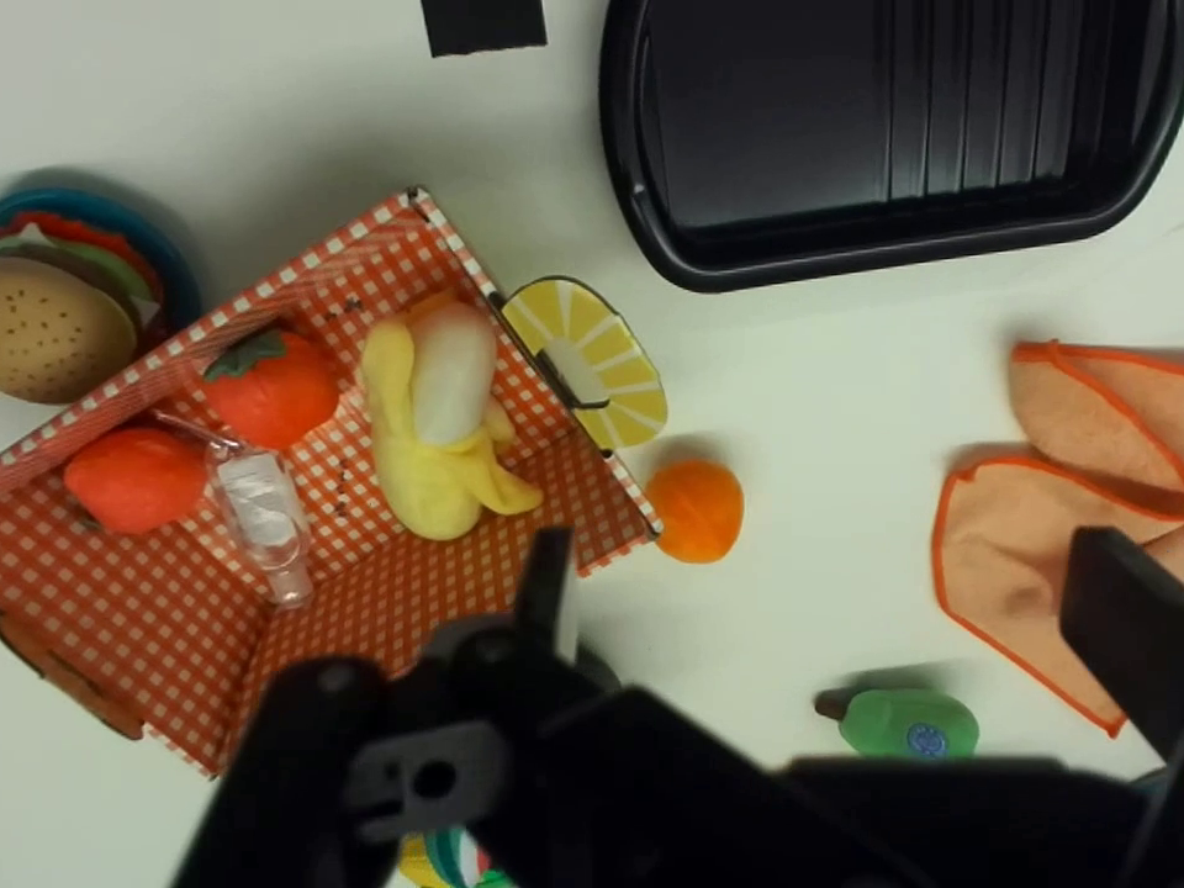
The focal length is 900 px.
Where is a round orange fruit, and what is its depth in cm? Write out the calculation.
Pixel: (696, 511)
Endpoints: (694, 458), (694, 564)
Span in the image = 564 − 458 = 106 px
Real span ≈ 5.6 cm
Depth = focal length × real span ÷ span in the image = 900 × 5.6 ÷ 106 = 47.5 cm
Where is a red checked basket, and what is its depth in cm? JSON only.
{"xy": [375, 617], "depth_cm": 45.2}
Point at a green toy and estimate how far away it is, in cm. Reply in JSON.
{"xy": [908, 722], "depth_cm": 55.3}
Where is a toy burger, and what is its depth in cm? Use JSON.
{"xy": [41, 327], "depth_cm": 35.7}
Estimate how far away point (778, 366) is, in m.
0.472
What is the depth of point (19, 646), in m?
0.381
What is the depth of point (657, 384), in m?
0.341
